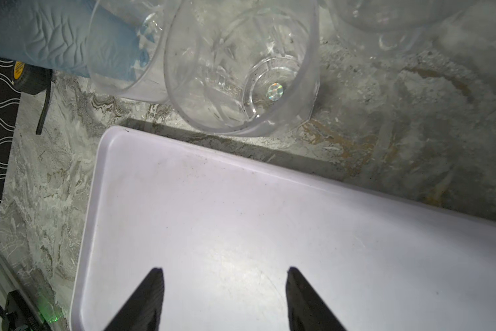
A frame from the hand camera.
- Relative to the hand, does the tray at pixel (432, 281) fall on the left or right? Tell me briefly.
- I'm going with right.
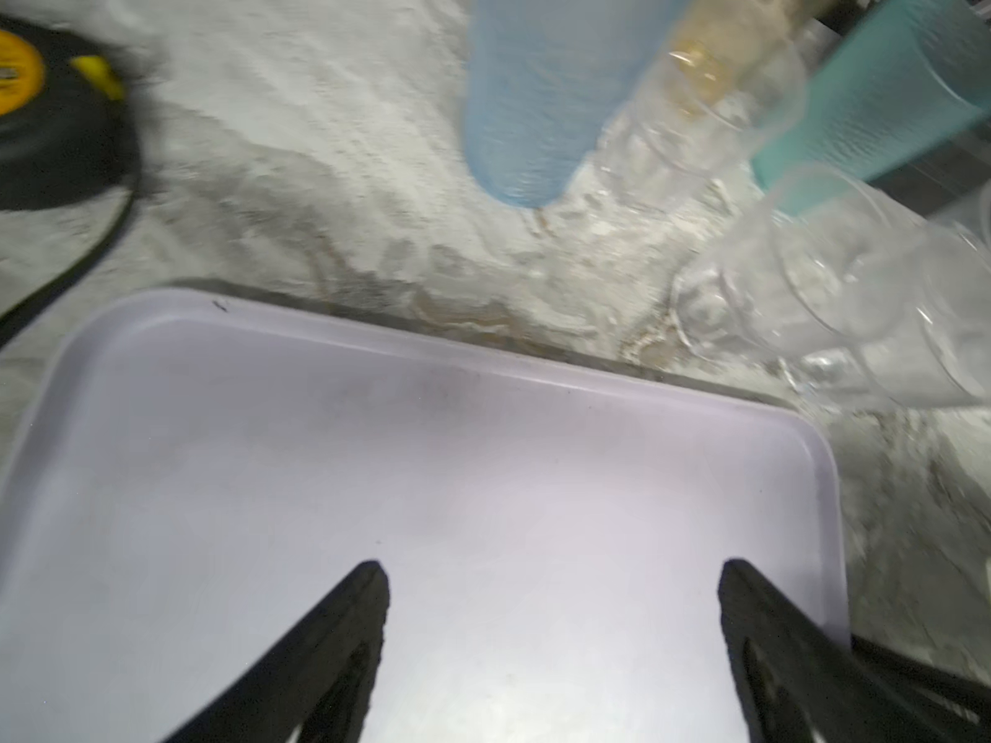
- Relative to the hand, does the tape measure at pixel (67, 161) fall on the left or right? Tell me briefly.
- I'm going with left.
